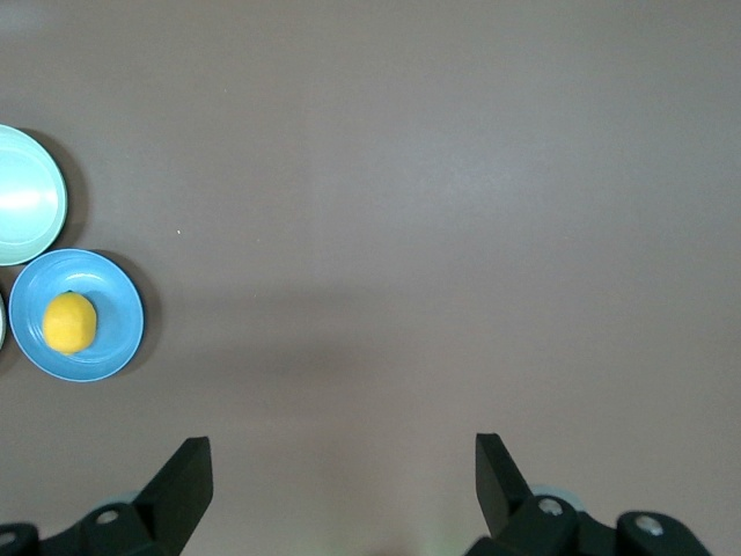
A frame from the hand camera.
**Question:** True or false: the lemon is not smaller than the blue plate @ (x=86, y=272) in real life?
**Answer:** false

**Question:** Would recording the width of the lemon in place of the width of the blue plate @ (x=86, y=272) underestimate or overestimate the true width of the blue plate @ (x=86, y=272)?
**Answer:** underestimate

